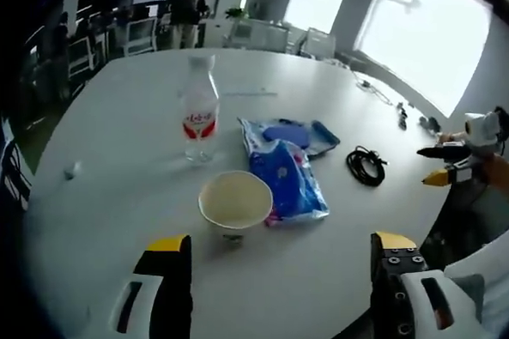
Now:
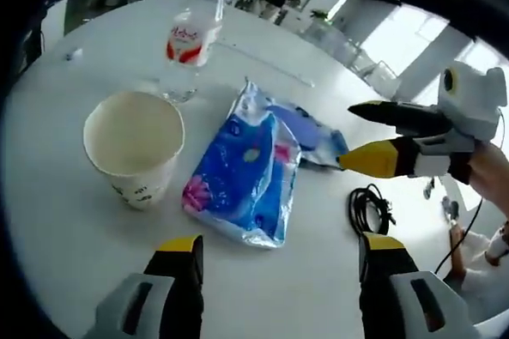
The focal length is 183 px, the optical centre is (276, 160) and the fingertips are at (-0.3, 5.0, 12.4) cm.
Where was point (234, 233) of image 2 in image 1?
[306, 217]
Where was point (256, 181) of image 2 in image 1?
[297, 185]
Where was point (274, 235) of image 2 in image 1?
[321, 209]
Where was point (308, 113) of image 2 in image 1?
[289, 120]
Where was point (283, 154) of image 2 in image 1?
[297, 159]
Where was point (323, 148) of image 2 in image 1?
[313, 140]
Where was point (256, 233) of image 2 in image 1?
[315, 212]
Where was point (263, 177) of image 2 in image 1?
[299, 180]
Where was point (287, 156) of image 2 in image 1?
[299, 160]
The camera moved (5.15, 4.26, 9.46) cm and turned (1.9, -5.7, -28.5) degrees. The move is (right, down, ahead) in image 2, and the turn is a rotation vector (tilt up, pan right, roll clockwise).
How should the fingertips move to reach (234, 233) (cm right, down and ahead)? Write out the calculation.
Same point in image 1: (306, 217)
Lens distortion: small
Without the rotation = (306, 217) rotated by (-1.9, 5.7, 28.5) degrees = (291, 236)
Parallax in x = 291 - 234 = 57 px
Pixels from centre = 291 - 276 = 15 px
Depth = (focal length · move right - pixels from centre · move ahead) / parallax = (183 · 5.15 - 15 · 9.46) / 57 = (942.45 - 141.9) / 57 = 800.55 / 57 = 14.0 cm
Right of the camera ≈ -3.5 cm
Down from the camera ≈ 6.0 cm
Offset = (right, down, depth) - fingertips = (-3.5, 6.0, 14.0) - (-0.3, 5.0, 12.4) = (-3.2, 1.0, 1.6) cm
Between the fingers? no
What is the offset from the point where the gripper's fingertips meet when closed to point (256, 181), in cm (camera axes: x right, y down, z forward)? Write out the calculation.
Same point in image 1: (297, 185)
Lens distortion: small
Without the rotation = (297, 185) rotated by (-1.9, 5.7, 28.5) degrees = (299, 203)
Parallax in x = 299 - 256 = 43 px
Pixels from centre = 299 - 276 = 23 px
Depth = (focal length · move right - pixels from centre · move ahead) / parallax = (183 · 5.15 - 23 · 9.46) / 43 = (942.45 - 217.58) / 43 = 724.87 / 43 = 16.9 cm
Right of the camera = (x - centre x) · depth / focal length = (256 - 276) · 16.9 / 183 = -1.8 cm
Down from the camera = (y - centre y) · depth / focal length = (181 - 160) · 16.9 / 183 = 1.9 cm
Offset = (right, down, depth) - fingertips = (-1.8, 1.9, 16.9) - (-0.3, 5.0, 12.4) = (-1.5, -3.1, 4.5) cm
Between the fingers? no
